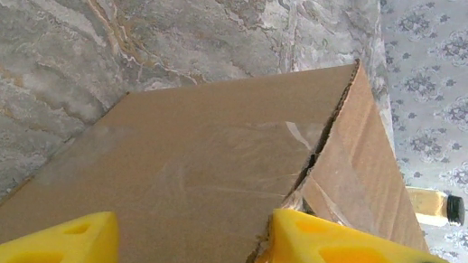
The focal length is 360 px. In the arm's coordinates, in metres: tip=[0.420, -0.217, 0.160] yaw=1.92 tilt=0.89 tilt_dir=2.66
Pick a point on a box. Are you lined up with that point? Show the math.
Box: at (193, 165)
Where the gripper would land, going straight down: (119, 209)
Offset right in the image ≈ 0.024 m
Offset up in the image ≈ 0.014 m
Image right, in the arm's axes = (cos(yaw), sin(yaw)) = (cos(1.92), sin(1.92)) = (-0.342, 0.940)
Image up, in the arm's axes = (-sin(yaw), cos(yaw)) = (-0.940, -0.342)
Move = offset right · image right + offset up · image up = 0.024 · (-0.342, 0.940) + 0.014 · (-0.940, -0.342) = (-0.021, 0.018) m
Target = tip + move = (0.420, -0.217) + (-0.021, 0.018) = (0.399, -0.199) m
Distance to move = √((-0.021)² + 0.018²) = 0.028 m
Lined up (within 0.02 m)? 0.028 ≥ 0.02, so no
